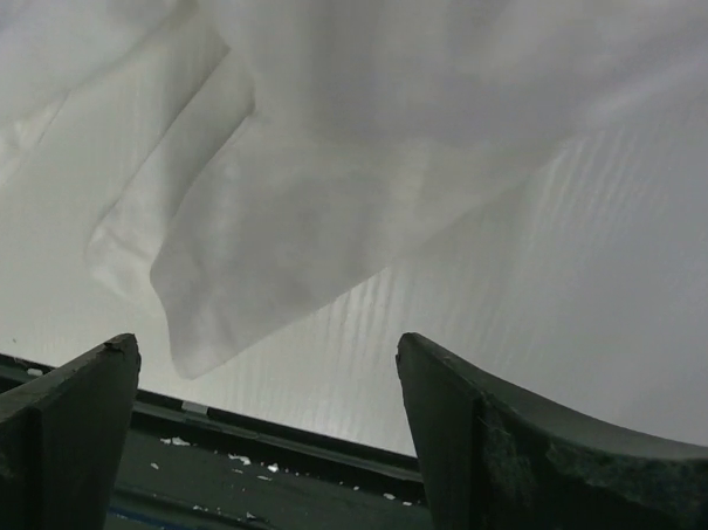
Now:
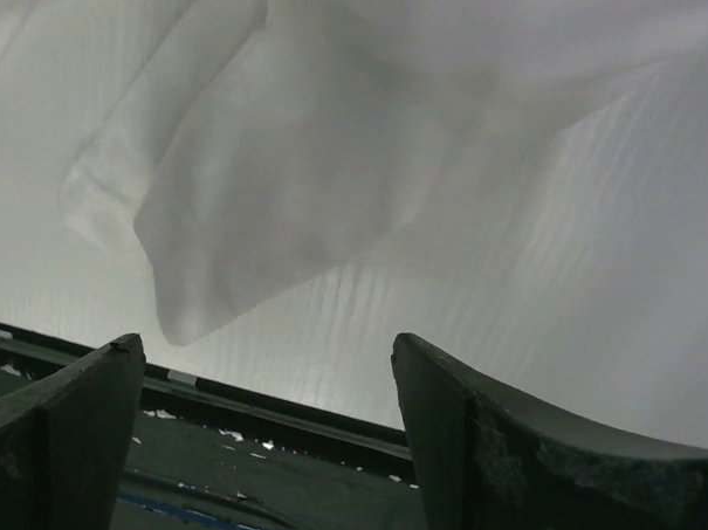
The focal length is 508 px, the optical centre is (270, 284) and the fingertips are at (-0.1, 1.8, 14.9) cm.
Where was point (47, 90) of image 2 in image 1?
[76, 166]
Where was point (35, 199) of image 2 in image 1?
[65, 255]
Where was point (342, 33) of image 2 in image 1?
[319, 115]
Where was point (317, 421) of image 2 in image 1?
[320, 446]
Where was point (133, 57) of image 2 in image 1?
[148, 138]
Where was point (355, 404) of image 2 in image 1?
[353, 429]
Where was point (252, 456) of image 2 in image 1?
[259, 479]
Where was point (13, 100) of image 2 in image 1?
[48, 174]
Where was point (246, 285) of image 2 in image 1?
[247, 324]
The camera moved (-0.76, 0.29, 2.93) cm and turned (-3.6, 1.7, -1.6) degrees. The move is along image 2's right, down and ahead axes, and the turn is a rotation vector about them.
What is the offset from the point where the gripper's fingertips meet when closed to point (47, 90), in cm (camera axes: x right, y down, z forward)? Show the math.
Same point in image 1: (76, 166)
Lens distortion: small
Without the rotation = (76, 166) rotated by (3.6, -1.7, 1.6) degrees = (59, 124)
Shift in y = 124 − 90 = 34 px
Pixels from centre = 124 − 284 = -160 px
Depth = (focal length × move down − pixels from centre × move ahead) ÷ shift = (508 × 0.29 − (-160) × 2.93) ÷ 34 = (147.32 − (-468.8)) ÷ 34 = 616.12 ÷ 34 = 18.1 cm
Right of the camera = (x − centre x) × depth ÷ focal length = (47 − 270) × 18.1 ÷ 508 = -7.9 cm
Down from the camera = (y − centre y) × depth ÷ focal length = (90 − 284) × 18.1 ÷ 508 = -6.9 cm
From the fingertips = (right, down, depth) − fingertips = (-7.9, -6.9, 18.1) − (-0.1, 1.8, 14.9) = (-7.8, -8.7, 3.2) cm
Between the fingers? no
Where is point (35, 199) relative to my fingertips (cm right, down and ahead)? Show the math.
Same point in image 1: (65, 255)
Lens distortion: small
Without the rotation = (65, 255) rotated by (3.6, -1.7, 1.6) degrees = (47, 216)
Shift in y = 216 − 199 = 17 px
Pixels from centre = 216 − 284 = -68 px
Depth = (focal length × move down − pixels from centre × move ahead) ÷ shift = (508 × 0.29 − (-68) × 2.93) ÷ 17 = (147.32 − (-199.24)) ÷ 17 = 346.56 ÷ 17 = 20.4 cm
Right of the camera = (x − centre x) × depth ÷ focal length = (35 − 270) × 20.4 ÷ 508 = -9.4 cm
Down from the camera = (y − centre y) × depth ÷ focal length = (199 − 284) × 20.4 ÷ 508 = -3.4 cm
From the fingertips = (right, down, depth) − fingertips = (-9.4, -3.4, 20.4) − (-0.1, 1.8, 14.9) = (-9.3, -5.2, 5.5) cm
Between the fingers? no
